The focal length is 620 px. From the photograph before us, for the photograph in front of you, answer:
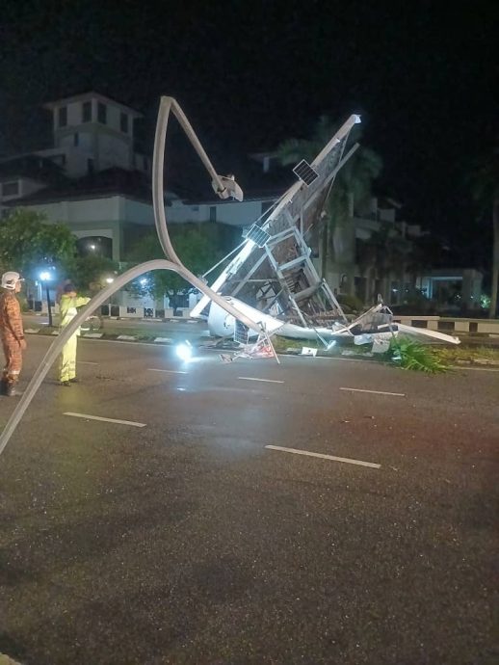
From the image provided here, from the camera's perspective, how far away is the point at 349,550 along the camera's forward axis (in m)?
4.41

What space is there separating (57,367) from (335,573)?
9233 mm

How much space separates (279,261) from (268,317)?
8.70 ft

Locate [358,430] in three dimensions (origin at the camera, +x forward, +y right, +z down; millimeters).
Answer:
(7926, 1394, 1246)

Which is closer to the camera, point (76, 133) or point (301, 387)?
point (301, 387)

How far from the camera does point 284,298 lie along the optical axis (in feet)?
58.6

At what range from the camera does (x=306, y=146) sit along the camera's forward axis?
34500 millimetres

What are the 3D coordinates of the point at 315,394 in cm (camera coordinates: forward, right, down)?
(1039, 110, 104)

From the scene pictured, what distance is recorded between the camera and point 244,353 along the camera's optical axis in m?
14.9

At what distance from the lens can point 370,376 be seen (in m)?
12.5

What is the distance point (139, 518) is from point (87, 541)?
20.5 inches

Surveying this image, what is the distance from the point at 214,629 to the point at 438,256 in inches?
2043

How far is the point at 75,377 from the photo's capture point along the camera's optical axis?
11656 millimetres

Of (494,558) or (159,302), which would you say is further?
(159,302)

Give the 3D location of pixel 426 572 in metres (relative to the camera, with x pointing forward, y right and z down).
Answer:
(4.10, 1.17, 1.58)

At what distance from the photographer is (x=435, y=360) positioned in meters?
13.6

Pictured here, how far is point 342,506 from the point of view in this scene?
17.2ft

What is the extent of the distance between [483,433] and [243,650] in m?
5.45

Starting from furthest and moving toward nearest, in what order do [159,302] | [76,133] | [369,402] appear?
[76,133]
[159,302]
[369,402]

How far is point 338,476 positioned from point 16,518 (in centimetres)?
292

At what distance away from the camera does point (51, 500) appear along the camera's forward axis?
5.39m

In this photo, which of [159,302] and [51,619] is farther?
[159,302]

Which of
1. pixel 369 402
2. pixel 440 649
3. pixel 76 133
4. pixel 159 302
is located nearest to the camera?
pixel 440 649
